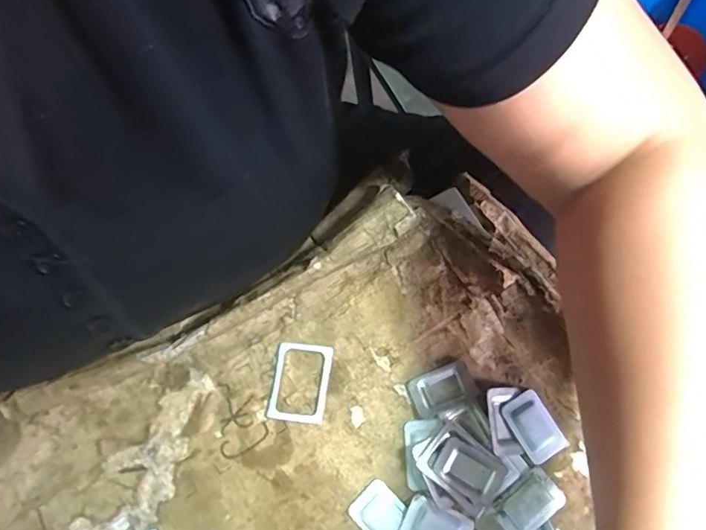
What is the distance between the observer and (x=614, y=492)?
0.178 m

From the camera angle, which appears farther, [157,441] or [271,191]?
[157,441]

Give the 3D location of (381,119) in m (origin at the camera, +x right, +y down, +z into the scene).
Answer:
(0.028, -0.134, 0.482)

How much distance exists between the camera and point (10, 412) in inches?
12.56

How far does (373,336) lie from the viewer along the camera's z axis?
0.332m

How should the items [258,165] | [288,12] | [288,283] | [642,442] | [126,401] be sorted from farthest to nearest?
[126,401] > [288,283] > [258,165] > [288,12] > [642,442]

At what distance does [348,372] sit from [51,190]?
7.24 inches

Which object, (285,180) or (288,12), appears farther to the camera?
(285,180)

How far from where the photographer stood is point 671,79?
0.216 m

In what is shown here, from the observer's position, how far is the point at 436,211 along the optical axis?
33.4cm

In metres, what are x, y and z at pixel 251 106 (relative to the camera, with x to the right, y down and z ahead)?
(-0.041, -0.065, 0.222)

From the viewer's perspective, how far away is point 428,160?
472mm

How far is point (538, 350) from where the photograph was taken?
0.316 metres

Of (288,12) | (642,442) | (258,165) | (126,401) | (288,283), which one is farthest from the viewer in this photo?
(126,401)

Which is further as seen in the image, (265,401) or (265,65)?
(265,401)

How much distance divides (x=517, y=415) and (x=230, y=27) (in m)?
0.252

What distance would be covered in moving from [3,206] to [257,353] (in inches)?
6.37

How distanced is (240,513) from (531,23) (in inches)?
11.72

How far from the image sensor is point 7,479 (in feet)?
1.065

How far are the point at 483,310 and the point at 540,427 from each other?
0.082m

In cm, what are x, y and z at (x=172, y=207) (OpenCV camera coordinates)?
(-8.0, -2.5, 24.4)

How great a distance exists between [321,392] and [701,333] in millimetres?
215

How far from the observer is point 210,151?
0.748ft
